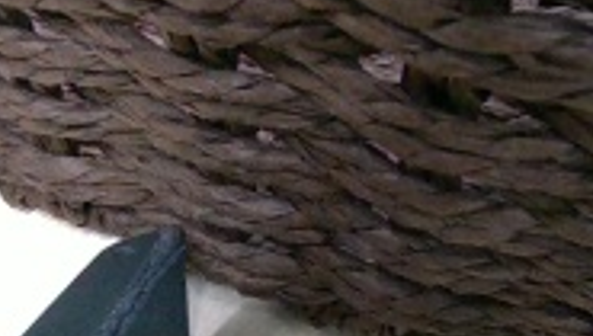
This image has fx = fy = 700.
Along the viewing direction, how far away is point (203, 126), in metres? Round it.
0.07 metres
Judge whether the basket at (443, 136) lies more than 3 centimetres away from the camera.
yes
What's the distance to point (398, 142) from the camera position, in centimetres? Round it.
6 centimetres
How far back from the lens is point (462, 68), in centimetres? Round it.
5 centimetres
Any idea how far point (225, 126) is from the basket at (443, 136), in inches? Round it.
1 inch
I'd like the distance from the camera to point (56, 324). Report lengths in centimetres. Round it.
7 centimetres
